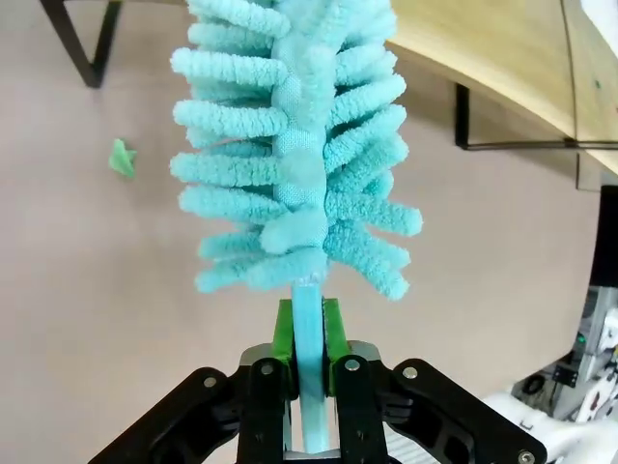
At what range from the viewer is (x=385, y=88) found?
0.327 ft

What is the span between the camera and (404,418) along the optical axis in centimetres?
9.6

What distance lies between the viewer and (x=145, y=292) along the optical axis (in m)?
0.271

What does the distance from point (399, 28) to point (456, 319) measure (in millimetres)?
397

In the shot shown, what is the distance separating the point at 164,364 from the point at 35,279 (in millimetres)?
139

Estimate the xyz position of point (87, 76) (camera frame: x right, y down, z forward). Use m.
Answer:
(-0.164, -0.118, 0.202)

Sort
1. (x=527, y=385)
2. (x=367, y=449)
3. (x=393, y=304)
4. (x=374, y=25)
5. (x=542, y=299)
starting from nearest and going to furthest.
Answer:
(x=367, y=449) → (x=374, y=25) → (x=393, y=304) → (x=542, y=299) → (x=527, y=385)

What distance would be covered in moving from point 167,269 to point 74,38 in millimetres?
195

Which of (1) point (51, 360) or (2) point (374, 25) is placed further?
(1) point (51, 360)

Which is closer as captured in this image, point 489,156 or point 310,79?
point 310,79

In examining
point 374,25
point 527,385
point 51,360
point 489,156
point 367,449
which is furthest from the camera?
point 527,385

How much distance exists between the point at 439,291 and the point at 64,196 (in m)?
0.419

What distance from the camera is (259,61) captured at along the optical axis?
0.270ft

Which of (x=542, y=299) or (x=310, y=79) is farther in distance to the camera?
(x=542, y=299)

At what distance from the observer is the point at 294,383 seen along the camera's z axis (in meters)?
0.116

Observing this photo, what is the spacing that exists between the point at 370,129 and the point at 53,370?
32.4 cm

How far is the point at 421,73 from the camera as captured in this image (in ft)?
1.179

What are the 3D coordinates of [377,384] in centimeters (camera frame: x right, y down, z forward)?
(2.1, 4.5, 10.0)

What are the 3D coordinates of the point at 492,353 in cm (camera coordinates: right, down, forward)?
(30.4, 19.4, 50.9)

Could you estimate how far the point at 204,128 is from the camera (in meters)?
0.086

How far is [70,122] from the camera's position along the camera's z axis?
222 millimetres

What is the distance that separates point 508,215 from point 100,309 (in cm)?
52.5

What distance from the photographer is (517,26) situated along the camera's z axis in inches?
7.79
